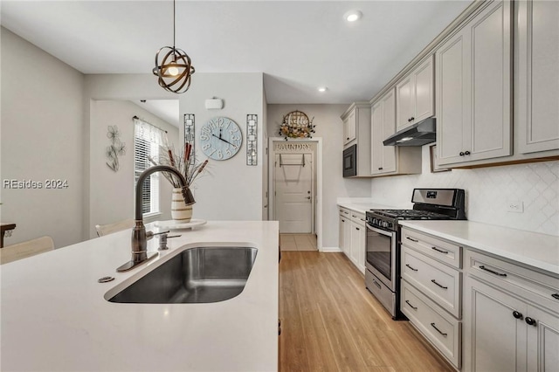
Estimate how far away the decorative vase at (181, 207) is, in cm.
159.8
